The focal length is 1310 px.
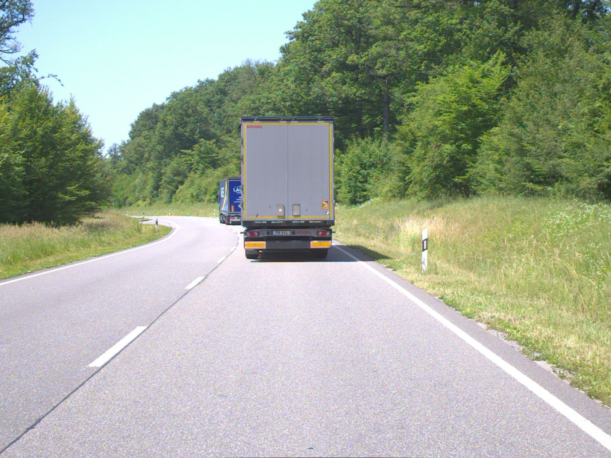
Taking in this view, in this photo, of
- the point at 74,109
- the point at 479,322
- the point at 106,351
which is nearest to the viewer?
the point at 106,351

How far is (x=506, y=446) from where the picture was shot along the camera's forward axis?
8.40m

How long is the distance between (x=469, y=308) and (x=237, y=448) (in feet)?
37.9

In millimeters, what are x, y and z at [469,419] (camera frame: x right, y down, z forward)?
(1186, 1372, 9485)

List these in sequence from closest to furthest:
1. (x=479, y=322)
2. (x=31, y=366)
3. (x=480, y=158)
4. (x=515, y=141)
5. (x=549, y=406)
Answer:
(x=549, y=406) < (x=31, y=366) < (x=479, y=322) < (x=515, y=141) < (x=480, y=158)

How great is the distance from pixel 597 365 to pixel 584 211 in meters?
23.9

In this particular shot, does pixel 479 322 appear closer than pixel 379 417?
No

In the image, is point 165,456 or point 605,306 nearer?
point 165,456

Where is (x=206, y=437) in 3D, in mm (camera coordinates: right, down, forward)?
(-647, 1361, 8582)

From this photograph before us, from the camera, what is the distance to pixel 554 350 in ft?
45.2

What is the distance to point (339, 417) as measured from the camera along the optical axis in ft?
30.8

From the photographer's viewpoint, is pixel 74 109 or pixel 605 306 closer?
pixel 605 306

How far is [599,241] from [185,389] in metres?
20.5

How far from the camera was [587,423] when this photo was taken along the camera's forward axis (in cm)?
930

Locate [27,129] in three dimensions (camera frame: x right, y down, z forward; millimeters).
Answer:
(-14422, -5131, 67971)

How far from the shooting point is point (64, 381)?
11375 millimetres

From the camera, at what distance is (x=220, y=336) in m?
15.2

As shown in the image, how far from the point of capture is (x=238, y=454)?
810cm

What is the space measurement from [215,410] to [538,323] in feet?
24.9

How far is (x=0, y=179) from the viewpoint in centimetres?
5744

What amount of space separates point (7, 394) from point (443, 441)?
12.6 feet

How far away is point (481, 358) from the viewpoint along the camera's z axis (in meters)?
13.2

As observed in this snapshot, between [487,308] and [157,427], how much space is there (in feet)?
35.8
